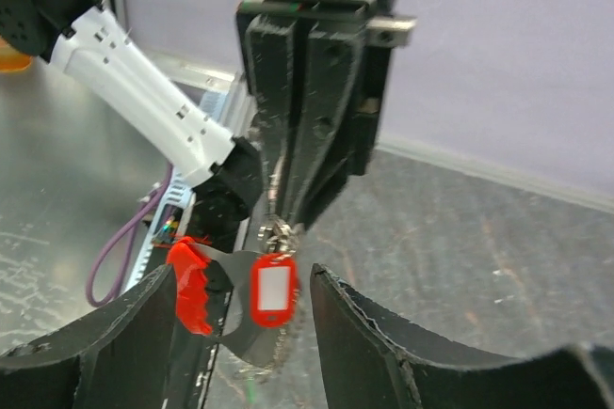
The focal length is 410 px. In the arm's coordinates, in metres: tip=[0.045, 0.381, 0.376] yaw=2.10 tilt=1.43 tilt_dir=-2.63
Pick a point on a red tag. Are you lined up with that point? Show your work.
Red tag: pixel (273, 284)
Going straight down, the gripper lands at: (193, 407)
Error right in the image: about 0.023 m
Error up in the image: about 0.018 m
Image right, in the arm's axes = (cos(yaw), sin(yaw)) = (cos(2.10), sin(2.10)) = (-0.505, 0.863)
Image up, in the arm's axes = (-sin(yaw), cos(yaw)) = (-0.863, -0.505)
Move = error right * image right + error up * image up = 0.023 * (-0.505, 0.863) + 0.018 * (-0.863, -0.505) = (-0.027, 0.011) m
Target = tip + move = (0.045, 0.381) + (-0.027, 0.011) = (0.018, 0.392) m
Distance to move = sqrt((-0.027)^2 + 0.011^2) = 0.029 m
Lined up (within 0.02 m)? 0.029 >= 0.02, so no
